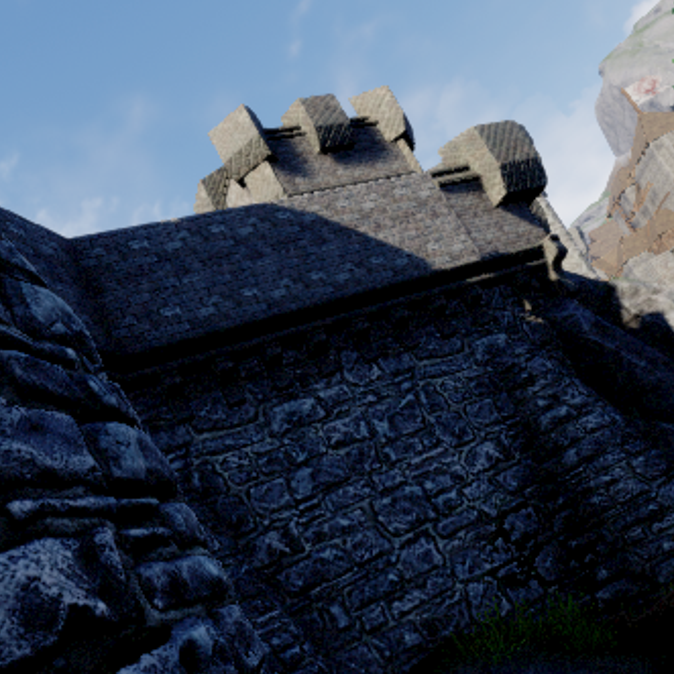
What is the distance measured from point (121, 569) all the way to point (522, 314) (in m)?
13.7

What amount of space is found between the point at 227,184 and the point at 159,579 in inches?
782

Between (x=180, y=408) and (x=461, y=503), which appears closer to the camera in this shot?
(x=180, y=408)

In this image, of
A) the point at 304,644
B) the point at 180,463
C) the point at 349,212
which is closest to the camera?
the point at 304,644

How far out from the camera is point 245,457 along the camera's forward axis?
11141mm

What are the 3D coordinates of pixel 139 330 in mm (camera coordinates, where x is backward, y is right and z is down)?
(-11223, -3442, -72)

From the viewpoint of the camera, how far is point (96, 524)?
2734 mm

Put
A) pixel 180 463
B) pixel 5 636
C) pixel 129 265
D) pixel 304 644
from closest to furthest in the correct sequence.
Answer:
pixel 5 636, pixel 304 644, pixel 180 463, pixel 129 265

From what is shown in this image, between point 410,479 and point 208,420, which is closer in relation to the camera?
point 208,420

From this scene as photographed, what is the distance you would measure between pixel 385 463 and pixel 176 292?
16.3 ft

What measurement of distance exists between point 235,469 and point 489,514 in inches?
195

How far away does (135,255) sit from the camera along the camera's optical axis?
1202 cm

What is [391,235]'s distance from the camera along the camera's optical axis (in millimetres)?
14520

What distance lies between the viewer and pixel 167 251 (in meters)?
12.3

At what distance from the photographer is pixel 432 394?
1329 cm

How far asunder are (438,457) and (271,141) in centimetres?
1244

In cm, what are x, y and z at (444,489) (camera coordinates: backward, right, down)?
(-1218, 201, 291)

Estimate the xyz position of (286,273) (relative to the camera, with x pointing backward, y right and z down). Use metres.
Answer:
(-12.99, -1.03, -1.14)

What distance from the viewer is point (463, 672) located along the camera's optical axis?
376 inches

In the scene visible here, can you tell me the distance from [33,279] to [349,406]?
344 inches

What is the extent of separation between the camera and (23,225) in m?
10.6

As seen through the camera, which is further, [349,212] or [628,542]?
[349,212]

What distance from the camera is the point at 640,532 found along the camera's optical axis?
1184 centimetres
